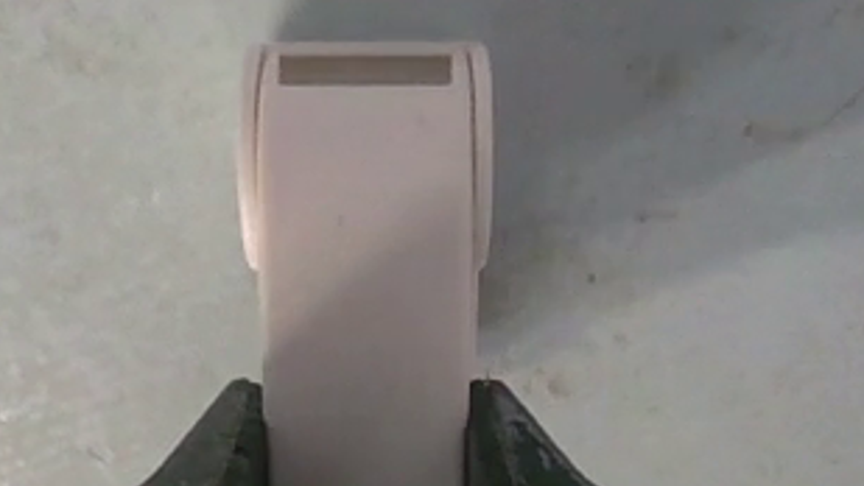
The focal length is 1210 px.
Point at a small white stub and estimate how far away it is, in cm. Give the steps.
Position in the image: (364, 152)
Endpoints: (267, 347), (473, 347)
Size in the image = 473 - 267 = 206 px
Actual size ≈ 2.1 cm
Depth = focal length × actual size / size in the image = 1210 × 2.1 / 206 = 12.3 cm
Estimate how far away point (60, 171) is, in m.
0.16
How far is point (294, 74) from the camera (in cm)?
12.8
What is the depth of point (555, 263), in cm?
16.4
